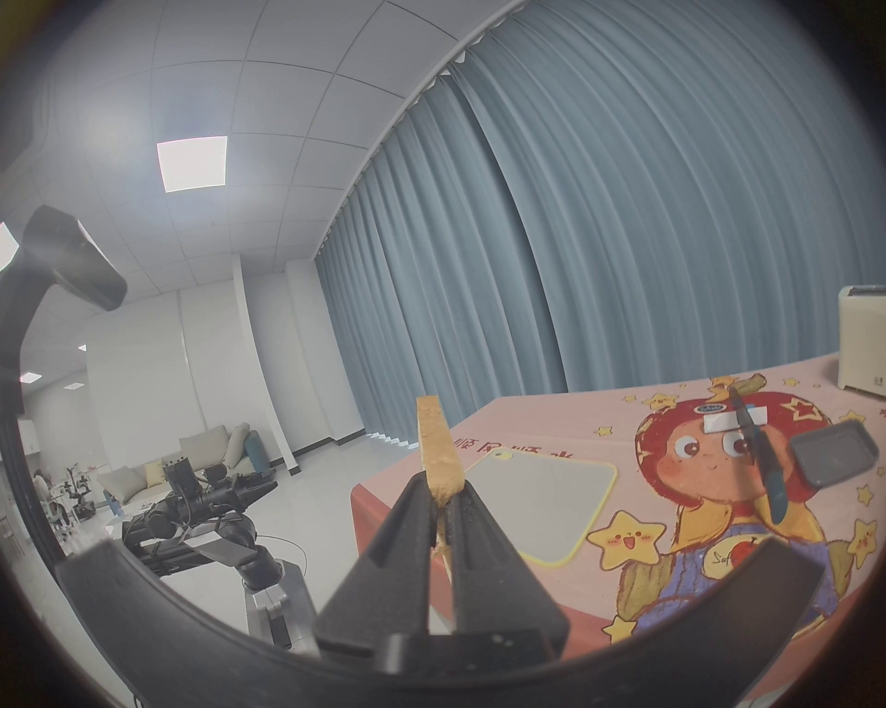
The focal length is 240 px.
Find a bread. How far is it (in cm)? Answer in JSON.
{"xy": [437, 450], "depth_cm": 9.4}
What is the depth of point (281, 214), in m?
2.132
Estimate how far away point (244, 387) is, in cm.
273.5
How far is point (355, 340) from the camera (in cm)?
292.1
